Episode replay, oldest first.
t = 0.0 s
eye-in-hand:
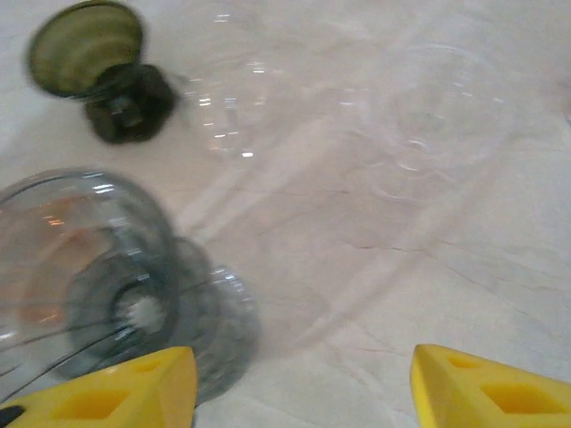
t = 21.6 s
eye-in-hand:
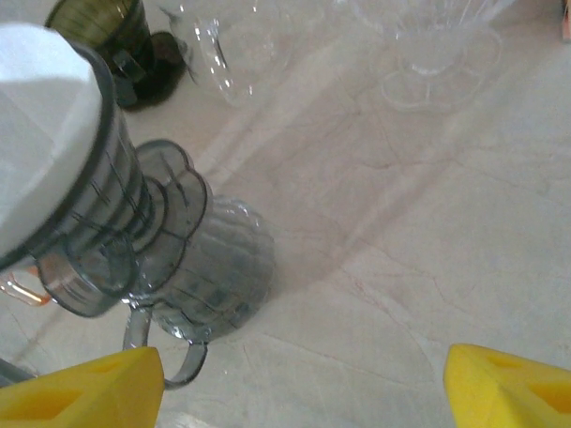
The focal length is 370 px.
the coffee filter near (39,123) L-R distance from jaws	left: 8 centimetres
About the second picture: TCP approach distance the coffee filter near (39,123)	5 centimetres
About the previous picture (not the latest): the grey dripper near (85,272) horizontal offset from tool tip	left: 11 centimetres
